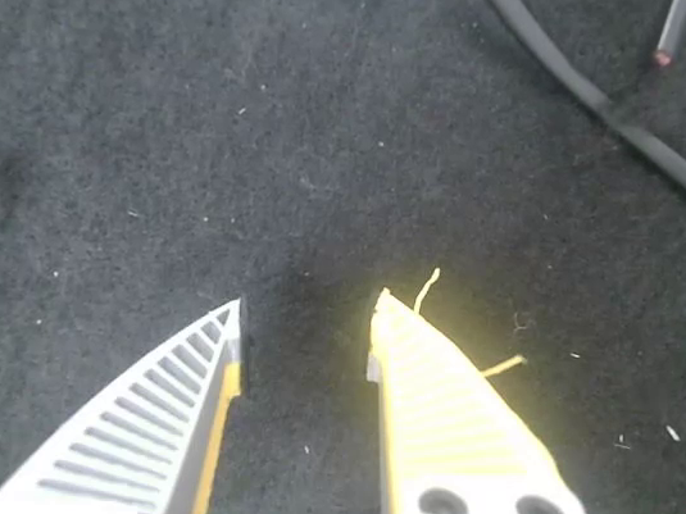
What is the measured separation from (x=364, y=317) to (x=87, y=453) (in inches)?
2.84

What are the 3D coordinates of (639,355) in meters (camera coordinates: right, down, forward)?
(0.072, 0.024, 0.149)

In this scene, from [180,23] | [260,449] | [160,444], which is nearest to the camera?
[160,444]

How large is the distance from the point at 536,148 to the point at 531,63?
0.02 meters

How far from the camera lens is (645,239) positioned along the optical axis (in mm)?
143

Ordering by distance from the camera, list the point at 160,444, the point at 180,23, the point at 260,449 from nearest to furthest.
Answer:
the point at 160,444 < the point at 180,23 < the point at 260,449

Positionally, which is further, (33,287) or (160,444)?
(33,287)

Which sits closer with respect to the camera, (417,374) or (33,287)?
(417,374)

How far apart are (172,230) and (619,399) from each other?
0.12m

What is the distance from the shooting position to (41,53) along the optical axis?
0.408 feet

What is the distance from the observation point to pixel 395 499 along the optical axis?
75 millimetres

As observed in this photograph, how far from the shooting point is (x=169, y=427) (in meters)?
0.09

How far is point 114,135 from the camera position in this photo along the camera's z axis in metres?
0.13

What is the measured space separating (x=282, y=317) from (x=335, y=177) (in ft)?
0.12

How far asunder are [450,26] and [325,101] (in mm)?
32

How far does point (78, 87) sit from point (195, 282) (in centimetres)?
5.1

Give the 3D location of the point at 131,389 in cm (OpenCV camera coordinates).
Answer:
(-3.6, 2.2, 9.7)

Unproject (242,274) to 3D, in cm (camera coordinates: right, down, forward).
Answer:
(-2.4, 0.4, 13.7)

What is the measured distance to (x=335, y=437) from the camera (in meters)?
0.15

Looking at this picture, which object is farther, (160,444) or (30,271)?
(30,271)

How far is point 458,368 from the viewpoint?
10.1 cm

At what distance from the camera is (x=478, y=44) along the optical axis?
13.1 centimetres

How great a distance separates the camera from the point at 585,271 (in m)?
0.14
